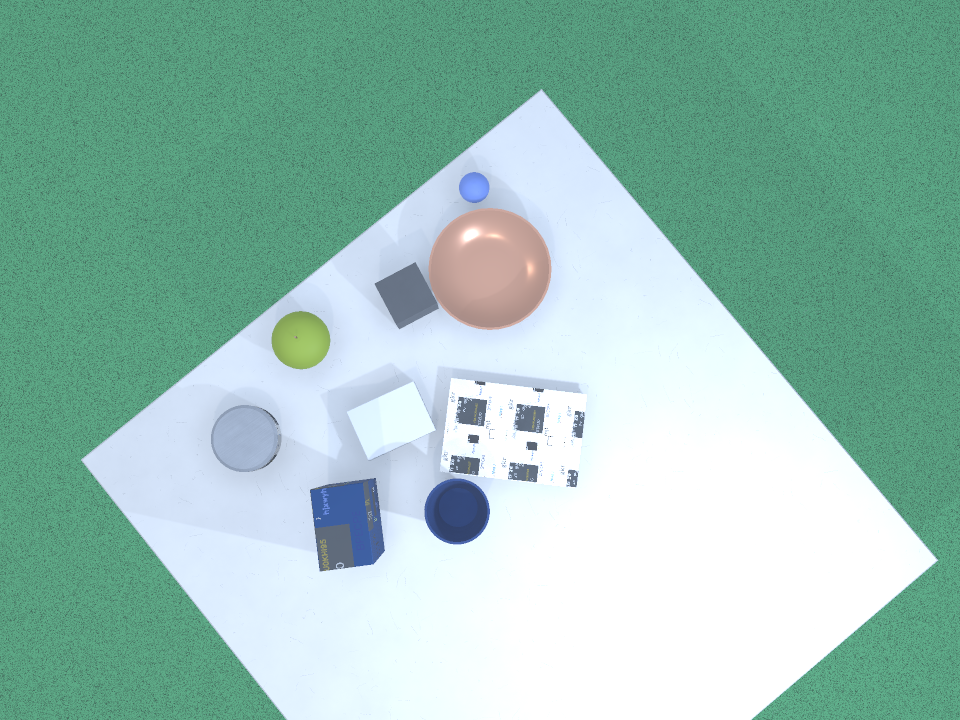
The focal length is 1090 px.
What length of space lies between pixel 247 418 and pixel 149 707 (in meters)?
0.881

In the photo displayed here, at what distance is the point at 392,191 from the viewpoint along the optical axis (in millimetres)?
2061

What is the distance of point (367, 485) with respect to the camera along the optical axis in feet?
4.248

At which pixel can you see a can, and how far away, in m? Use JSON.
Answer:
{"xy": [246, 438], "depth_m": 1.379}

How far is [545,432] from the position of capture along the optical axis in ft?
4.589

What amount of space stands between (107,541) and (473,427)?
0.946m

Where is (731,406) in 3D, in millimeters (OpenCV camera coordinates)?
(327, 60, 1419)

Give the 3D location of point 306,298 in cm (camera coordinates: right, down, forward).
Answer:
(-22.7, -8.0, 142.8)

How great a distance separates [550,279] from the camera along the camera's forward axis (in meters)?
1.395

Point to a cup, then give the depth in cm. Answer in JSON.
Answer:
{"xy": [457, 511], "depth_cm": 140.4}

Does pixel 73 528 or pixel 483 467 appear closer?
pixel 483 467

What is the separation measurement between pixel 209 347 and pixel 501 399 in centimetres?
83.3

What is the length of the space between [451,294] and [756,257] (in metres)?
0.855

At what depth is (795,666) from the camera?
1.394m

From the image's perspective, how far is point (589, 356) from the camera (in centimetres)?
142.3

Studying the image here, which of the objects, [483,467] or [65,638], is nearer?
[483,467]

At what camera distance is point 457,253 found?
142.5 cm

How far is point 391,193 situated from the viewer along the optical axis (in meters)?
2.060
